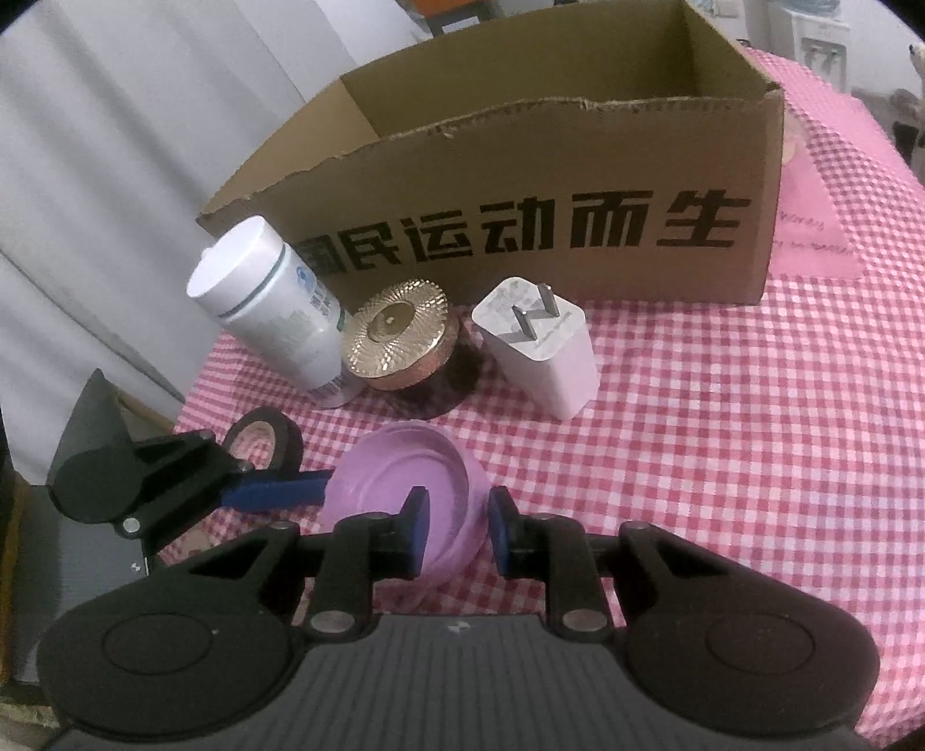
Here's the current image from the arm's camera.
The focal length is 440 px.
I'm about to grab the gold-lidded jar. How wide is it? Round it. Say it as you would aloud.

Five centimetres

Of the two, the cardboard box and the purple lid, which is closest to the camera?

The cardboard box

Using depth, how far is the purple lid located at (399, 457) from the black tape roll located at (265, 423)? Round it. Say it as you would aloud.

Eleven centimetres

